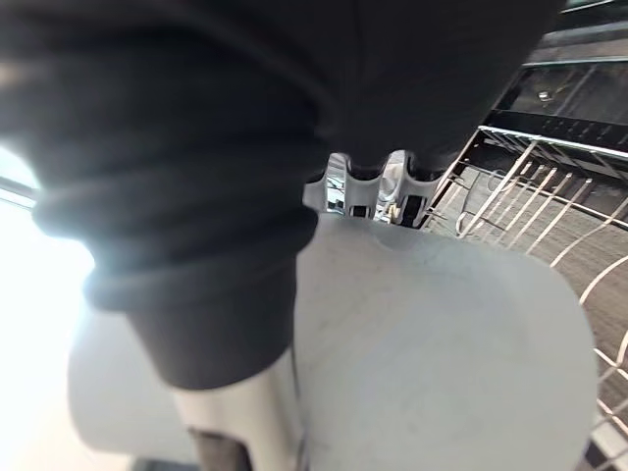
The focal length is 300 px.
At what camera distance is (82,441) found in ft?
0.29

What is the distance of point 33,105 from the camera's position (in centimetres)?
4.4

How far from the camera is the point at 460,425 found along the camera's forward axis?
8.1cm

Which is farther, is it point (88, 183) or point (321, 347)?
point (321, 347)

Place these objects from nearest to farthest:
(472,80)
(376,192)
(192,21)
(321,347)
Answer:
(192,21), (472,80), (321,347), (376,192)

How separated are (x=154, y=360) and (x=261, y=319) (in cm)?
2.6

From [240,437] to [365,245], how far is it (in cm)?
6.6

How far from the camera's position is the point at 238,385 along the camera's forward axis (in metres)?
0.06

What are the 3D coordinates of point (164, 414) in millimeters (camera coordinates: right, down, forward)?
(-40, 47, 84)

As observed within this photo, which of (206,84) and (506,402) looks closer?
(206,84)

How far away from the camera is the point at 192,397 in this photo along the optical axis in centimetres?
6.5

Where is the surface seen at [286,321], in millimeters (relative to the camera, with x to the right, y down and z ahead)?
(-4, 16, 65)

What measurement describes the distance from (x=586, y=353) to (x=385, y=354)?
6.2 centimetres

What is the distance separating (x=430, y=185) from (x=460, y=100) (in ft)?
0.14

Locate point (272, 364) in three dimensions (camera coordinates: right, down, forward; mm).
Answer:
(-7, 26, 66)

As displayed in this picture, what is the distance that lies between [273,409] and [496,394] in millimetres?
63

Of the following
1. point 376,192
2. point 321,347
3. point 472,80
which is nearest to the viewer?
point 472,80

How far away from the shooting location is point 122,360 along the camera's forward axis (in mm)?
90

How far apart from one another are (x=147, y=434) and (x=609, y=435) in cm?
29.6

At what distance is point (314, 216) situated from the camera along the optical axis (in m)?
0.06

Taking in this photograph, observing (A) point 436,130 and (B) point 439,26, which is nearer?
(B) point 439,26

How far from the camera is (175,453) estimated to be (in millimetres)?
80

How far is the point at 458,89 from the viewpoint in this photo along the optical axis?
66mm
